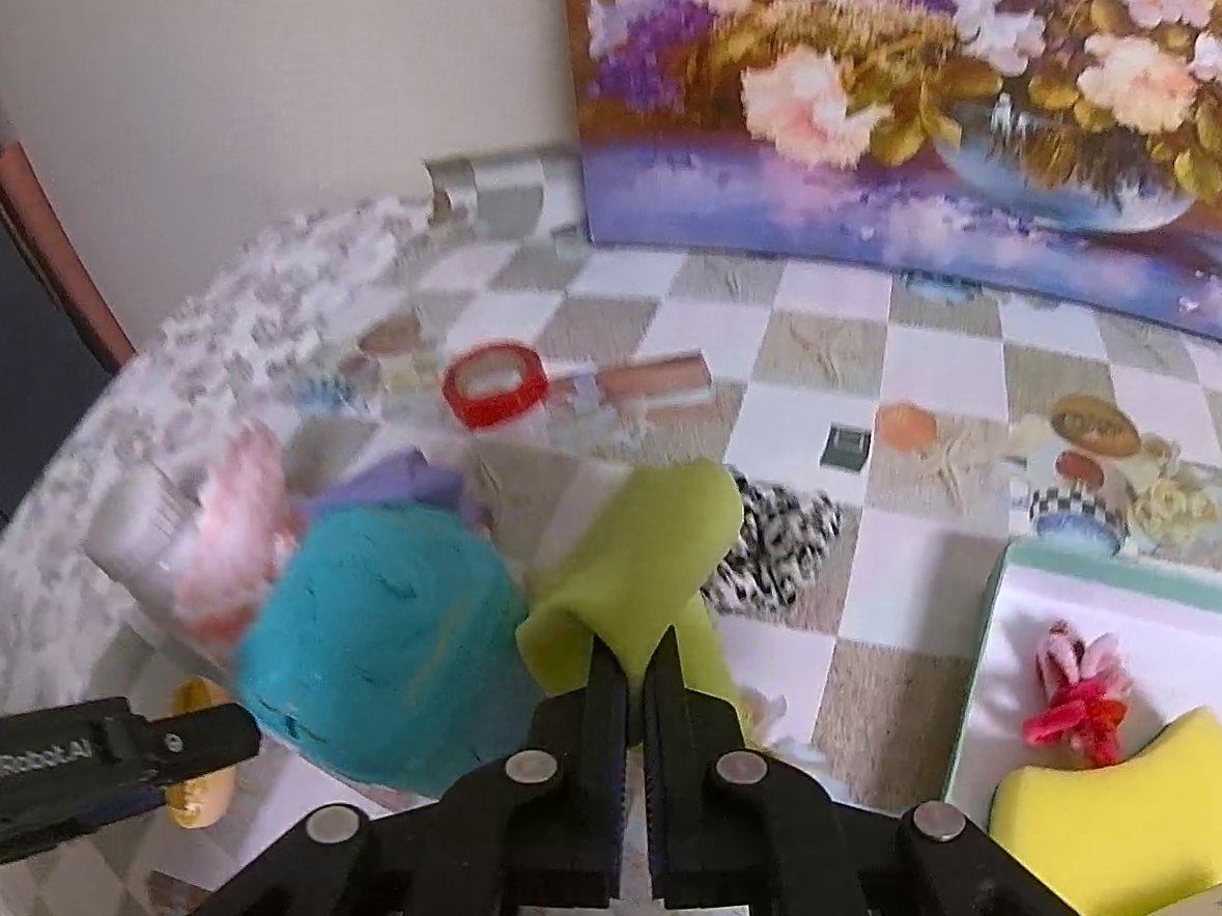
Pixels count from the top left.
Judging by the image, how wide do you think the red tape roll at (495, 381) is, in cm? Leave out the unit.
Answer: 5.5
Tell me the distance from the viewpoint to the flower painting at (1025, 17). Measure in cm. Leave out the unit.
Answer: 22.7
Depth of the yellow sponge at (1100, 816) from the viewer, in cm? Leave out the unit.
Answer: 13.2
